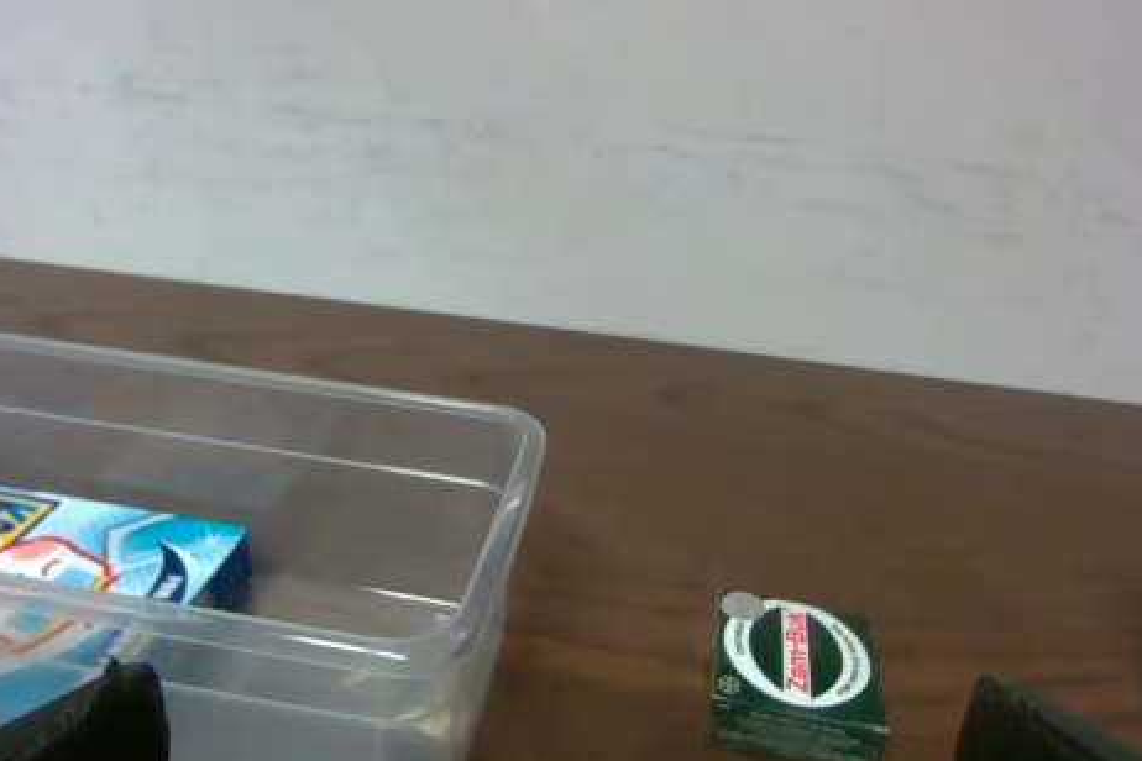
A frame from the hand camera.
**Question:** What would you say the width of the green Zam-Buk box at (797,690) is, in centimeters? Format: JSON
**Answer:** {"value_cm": 6.1}

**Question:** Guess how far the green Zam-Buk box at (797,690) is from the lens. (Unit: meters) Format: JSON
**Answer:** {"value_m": 0.291}

